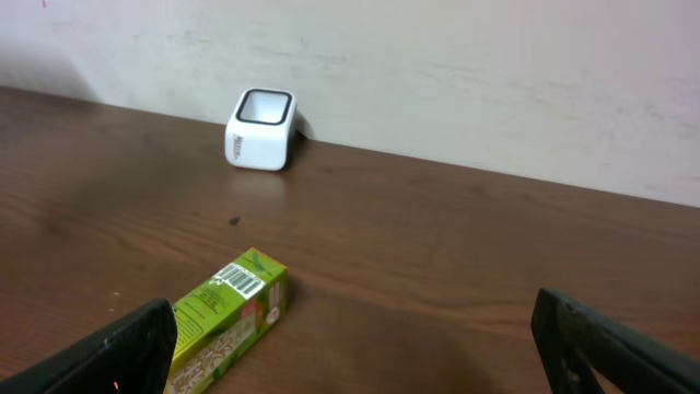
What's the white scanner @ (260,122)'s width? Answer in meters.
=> The estimated width of the white scanner @ (260,122) is 0.089 m.
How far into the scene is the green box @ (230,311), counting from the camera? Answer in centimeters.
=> From the lens, the green box @ (230,311) is about 22.1 cm away.
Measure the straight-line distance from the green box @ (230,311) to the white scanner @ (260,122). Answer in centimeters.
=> Measured point to point, the green box @ (230,311) and the white scanner @ (260,122) are 32.0 cm apart.
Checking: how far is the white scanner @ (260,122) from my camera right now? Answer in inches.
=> In this image, the depth of the white scanner @ (260,122) is roughly 19.2 in.
